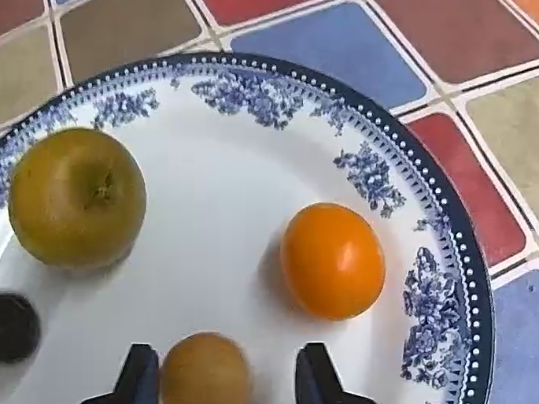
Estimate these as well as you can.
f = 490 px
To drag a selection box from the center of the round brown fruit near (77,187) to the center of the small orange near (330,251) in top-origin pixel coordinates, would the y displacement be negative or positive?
positive
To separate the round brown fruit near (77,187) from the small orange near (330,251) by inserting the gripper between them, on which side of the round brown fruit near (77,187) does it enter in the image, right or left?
right
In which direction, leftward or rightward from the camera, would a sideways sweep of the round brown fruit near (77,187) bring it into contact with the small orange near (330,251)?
rightward
